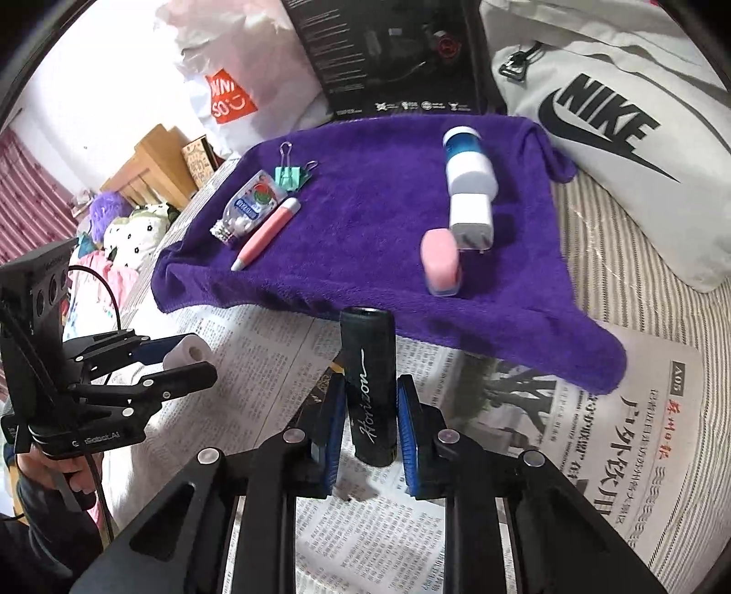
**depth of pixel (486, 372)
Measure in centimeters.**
Depth: 14.2 cm.

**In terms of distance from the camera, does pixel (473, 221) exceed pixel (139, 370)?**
No

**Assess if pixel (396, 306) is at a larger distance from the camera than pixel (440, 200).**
No

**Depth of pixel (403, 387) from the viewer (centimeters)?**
The camera is 10.7 cm from pixel (403, 387).

